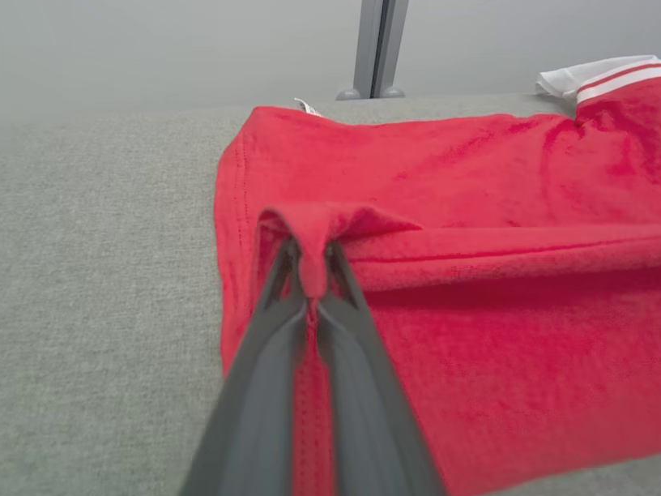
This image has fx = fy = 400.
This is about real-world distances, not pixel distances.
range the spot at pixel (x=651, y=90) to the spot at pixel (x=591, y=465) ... 24 cm
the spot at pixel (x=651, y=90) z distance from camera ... 25 cm
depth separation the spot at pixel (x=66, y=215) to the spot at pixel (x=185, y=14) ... 28 cm
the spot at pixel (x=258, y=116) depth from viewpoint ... 25 cm
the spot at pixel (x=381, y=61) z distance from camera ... 58 cm
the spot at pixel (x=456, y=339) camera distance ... 16 cm
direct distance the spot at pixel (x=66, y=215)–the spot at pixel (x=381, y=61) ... 51 cm
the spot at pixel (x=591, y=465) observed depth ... 13 cm
